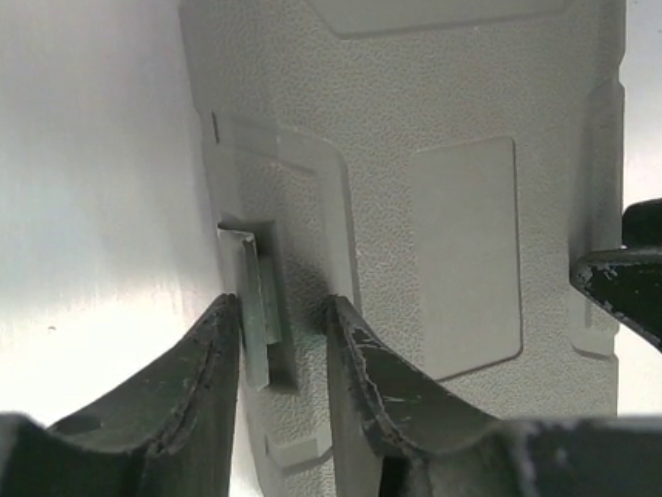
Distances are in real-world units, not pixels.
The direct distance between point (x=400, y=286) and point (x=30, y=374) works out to 4 inches.
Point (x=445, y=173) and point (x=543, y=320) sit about 2 inches from each other.
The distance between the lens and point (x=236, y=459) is 8 inches.
